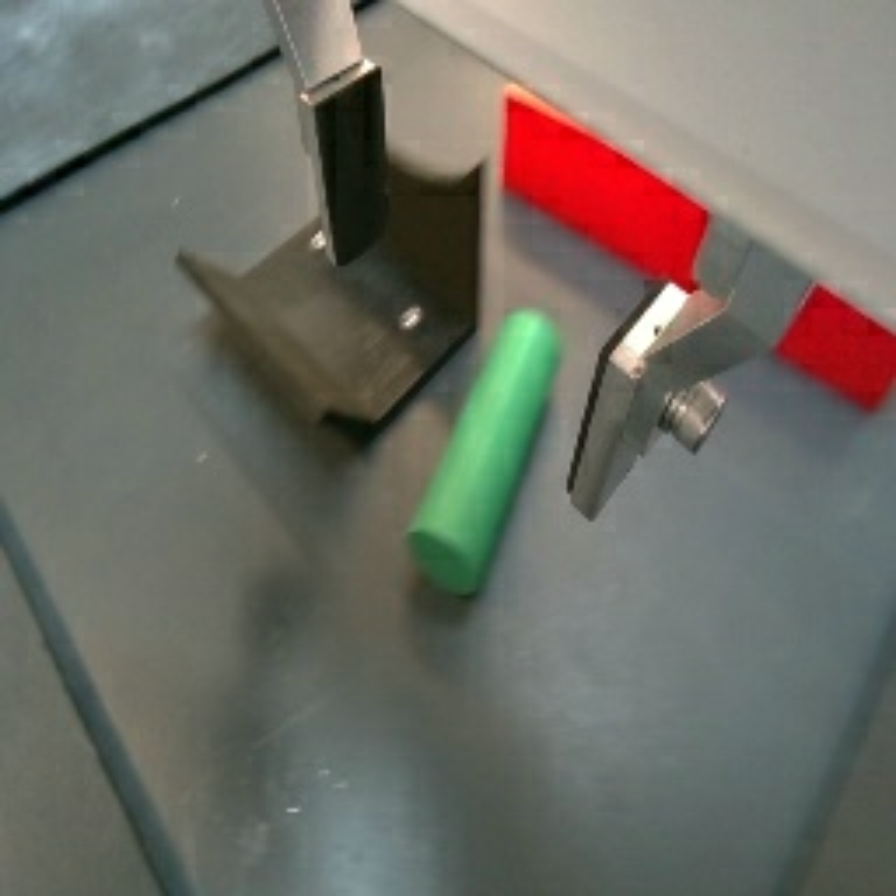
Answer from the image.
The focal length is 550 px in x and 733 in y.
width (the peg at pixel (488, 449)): 3 centimeters.
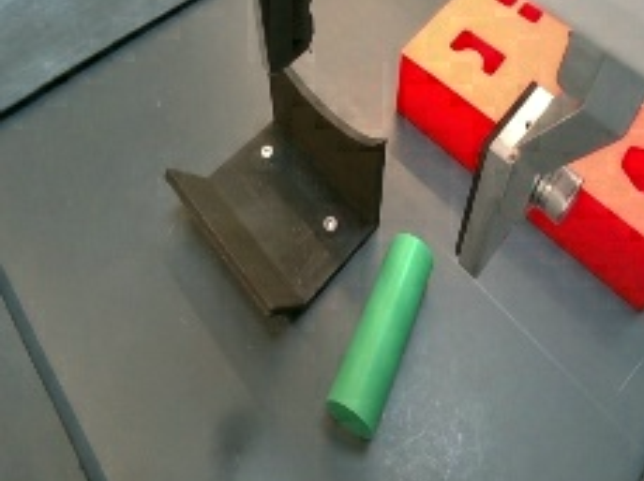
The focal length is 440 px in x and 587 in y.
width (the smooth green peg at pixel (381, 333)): 3 centimeters.
